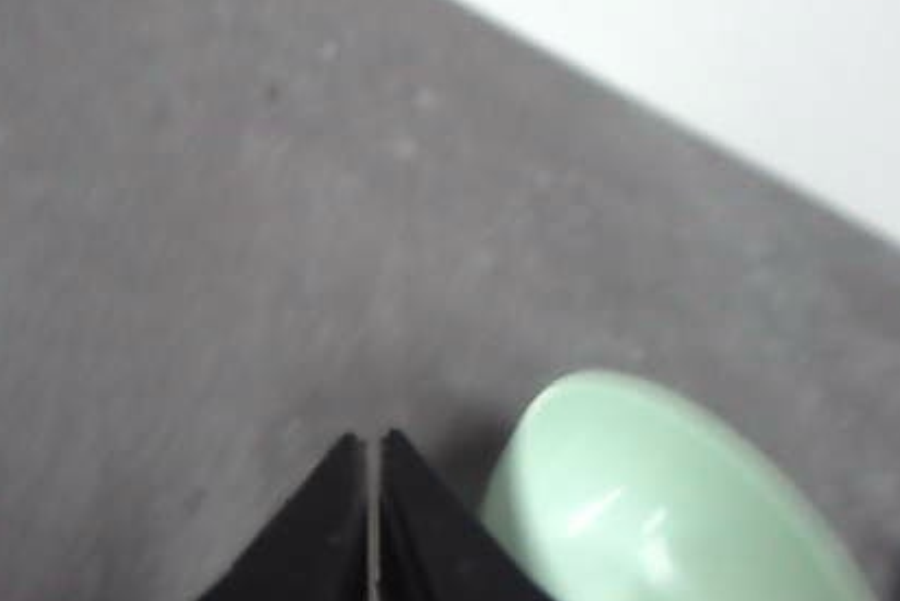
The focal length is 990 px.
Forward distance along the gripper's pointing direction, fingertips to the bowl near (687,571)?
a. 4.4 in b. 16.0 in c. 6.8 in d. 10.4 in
c. 6.8 in
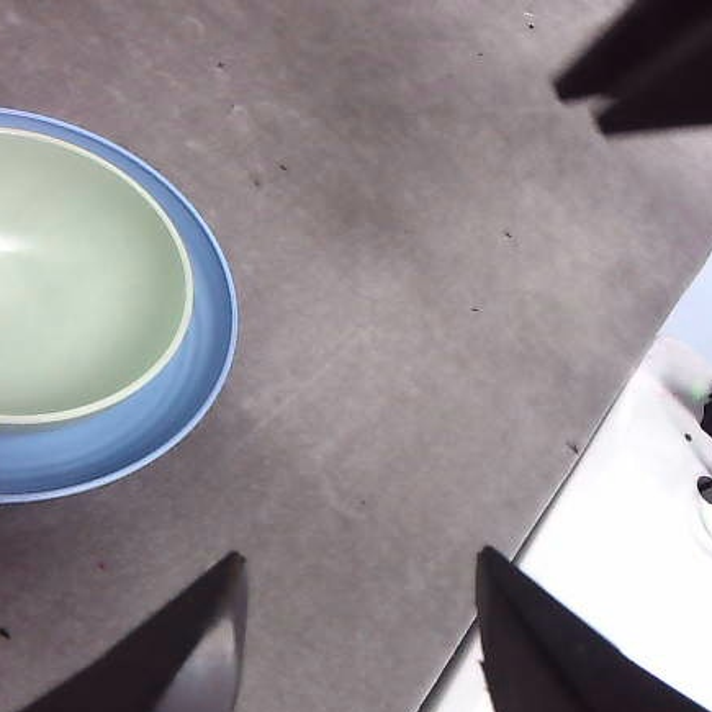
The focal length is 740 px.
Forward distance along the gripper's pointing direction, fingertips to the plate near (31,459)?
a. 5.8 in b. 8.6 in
a. 5.8 in
